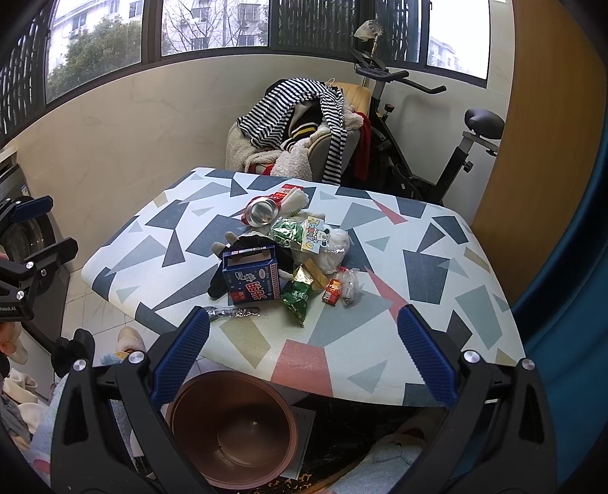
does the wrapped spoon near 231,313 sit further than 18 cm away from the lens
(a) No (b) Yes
(b)

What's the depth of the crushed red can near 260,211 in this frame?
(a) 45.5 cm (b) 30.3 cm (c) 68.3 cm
(a)

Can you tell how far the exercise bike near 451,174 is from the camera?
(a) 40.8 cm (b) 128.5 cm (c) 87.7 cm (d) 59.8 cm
(c)

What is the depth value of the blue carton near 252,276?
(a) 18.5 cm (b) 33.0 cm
(b)

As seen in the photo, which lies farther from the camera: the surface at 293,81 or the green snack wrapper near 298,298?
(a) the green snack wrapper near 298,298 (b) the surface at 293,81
(b)

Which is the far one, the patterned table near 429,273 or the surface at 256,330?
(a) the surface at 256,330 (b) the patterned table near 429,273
(b)

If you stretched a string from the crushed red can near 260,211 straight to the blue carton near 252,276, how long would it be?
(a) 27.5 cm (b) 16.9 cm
(b)

